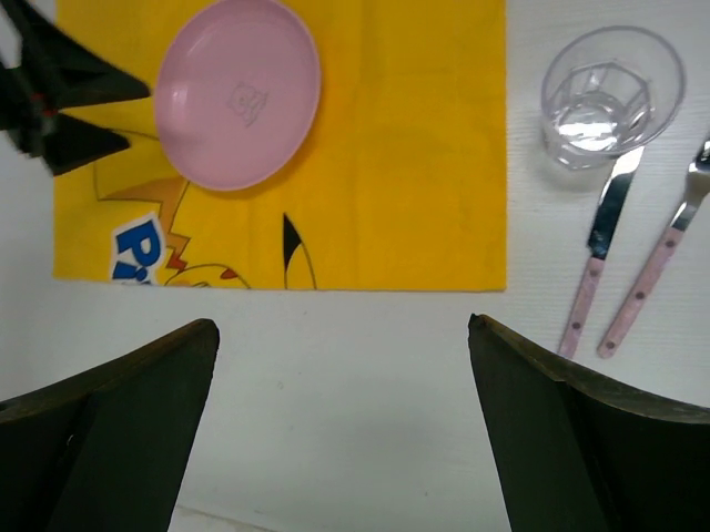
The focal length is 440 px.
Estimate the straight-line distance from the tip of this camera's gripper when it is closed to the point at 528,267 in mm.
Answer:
279

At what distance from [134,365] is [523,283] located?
344 mm

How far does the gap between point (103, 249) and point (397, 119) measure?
0.39m

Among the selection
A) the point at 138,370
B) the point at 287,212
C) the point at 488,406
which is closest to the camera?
the point at 138,370

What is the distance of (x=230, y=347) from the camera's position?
48.0 centimetres

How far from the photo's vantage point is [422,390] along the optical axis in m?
0.41

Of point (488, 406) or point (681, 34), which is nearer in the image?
point (488, 406)

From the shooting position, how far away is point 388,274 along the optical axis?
1.372 ft

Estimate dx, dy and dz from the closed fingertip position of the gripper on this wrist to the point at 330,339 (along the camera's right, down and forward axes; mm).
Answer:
(-22, 52, 292)

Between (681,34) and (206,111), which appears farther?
(206,111)

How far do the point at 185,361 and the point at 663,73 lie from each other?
15.55 inches

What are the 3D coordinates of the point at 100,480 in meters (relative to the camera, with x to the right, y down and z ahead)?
(-0.049, 0.040, 0.082)

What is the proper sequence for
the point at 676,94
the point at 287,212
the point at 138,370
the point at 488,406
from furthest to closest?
the point at 287,212, the point at 676,94, the point at 488,406, the point at 138,370

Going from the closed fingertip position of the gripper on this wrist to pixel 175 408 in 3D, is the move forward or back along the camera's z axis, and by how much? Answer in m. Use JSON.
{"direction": "back", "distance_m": 0.034}

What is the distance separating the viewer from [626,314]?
0.35 m

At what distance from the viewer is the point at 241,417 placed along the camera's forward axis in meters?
0.48

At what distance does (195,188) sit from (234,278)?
0.11 m

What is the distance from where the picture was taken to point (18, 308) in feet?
1.93

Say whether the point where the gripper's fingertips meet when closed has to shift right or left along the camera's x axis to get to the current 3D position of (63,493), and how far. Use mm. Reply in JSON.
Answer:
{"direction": "left", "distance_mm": 44}

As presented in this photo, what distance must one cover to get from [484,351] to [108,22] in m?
0.62

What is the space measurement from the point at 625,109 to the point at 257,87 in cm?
34.6

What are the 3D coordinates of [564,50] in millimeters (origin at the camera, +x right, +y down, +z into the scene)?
(153, -162, 321)

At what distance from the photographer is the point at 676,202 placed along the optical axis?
1.127 ft

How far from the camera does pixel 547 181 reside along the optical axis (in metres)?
0.37

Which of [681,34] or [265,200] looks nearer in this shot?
[681,34]

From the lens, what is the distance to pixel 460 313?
40.0 cm

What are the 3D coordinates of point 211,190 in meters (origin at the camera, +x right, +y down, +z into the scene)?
(-0.161, -0.087, 0.483)
